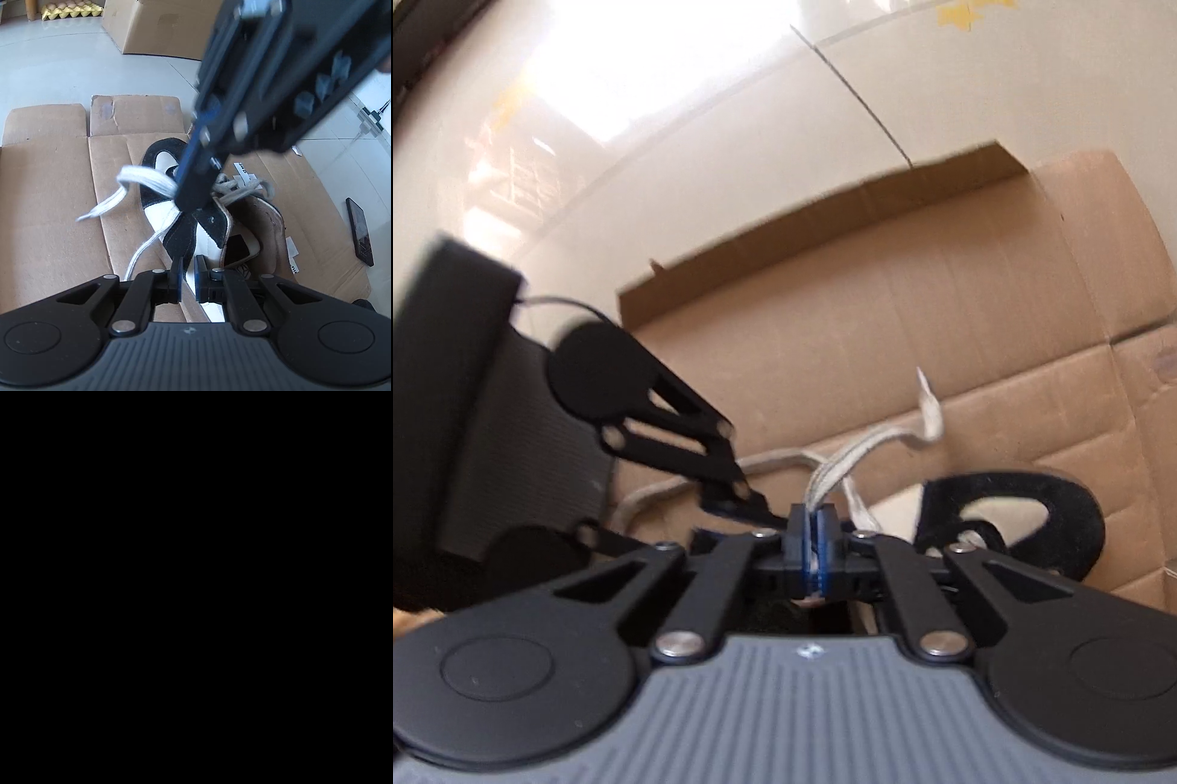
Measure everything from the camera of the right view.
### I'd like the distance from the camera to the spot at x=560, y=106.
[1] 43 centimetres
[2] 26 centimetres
[1] 43 centimetres

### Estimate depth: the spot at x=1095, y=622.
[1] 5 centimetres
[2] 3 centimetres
[1] 5 centimetres

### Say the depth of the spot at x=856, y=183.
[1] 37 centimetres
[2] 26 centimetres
[2] 26 centimetres

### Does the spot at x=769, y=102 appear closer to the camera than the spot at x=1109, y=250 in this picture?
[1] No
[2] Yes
[1] No

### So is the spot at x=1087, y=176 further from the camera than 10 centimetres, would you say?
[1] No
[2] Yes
[2] Yes

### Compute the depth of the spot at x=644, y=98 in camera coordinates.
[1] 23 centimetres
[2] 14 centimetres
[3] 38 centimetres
[3] 38 centimetres

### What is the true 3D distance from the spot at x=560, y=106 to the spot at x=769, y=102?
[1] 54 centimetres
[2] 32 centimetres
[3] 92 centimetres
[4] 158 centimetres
[2] 32 centimetres

